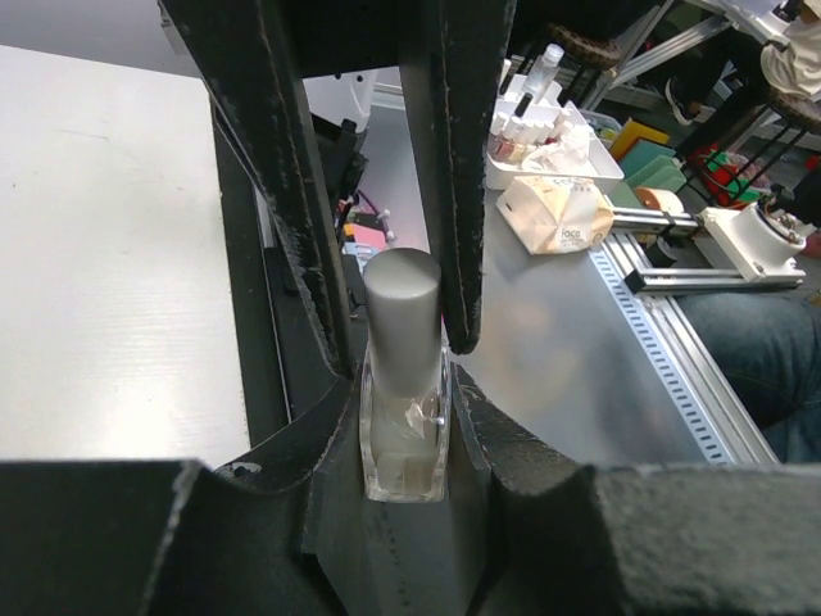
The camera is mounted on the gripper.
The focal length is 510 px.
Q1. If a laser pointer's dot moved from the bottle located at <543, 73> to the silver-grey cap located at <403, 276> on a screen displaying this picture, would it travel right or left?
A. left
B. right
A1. A

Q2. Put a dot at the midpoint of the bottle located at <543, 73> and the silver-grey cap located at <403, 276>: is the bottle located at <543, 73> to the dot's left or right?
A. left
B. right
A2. B

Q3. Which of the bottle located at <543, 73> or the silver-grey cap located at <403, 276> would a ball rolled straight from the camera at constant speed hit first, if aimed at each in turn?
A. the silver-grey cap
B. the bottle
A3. A

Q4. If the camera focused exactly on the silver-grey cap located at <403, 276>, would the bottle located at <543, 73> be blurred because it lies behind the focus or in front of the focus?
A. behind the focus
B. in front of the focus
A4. A

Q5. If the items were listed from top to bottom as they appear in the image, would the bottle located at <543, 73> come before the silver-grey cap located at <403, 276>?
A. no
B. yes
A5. B

